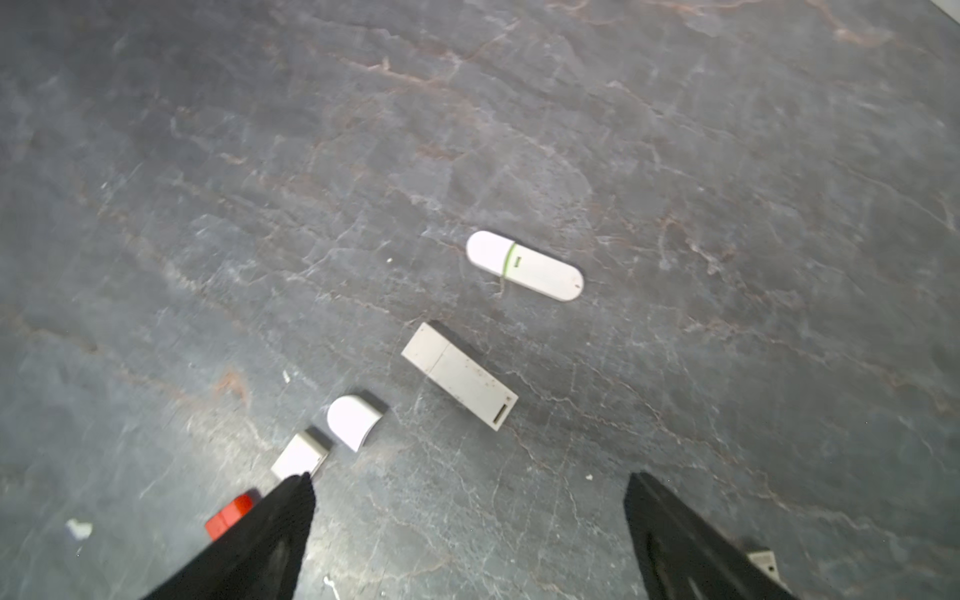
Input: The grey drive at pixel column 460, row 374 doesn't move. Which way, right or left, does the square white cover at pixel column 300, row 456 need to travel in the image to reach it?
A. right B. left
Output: A. right
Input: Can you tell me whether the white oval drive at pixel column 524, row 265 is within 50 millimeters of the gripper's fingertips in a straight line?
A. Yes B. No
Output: B. No
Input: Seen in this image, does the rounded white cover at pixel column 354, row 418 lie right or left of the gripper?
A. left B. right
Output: A. left
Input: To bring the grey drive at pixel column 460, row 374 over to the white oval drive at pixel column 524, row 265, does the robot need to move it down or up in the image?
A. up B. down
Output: A. up
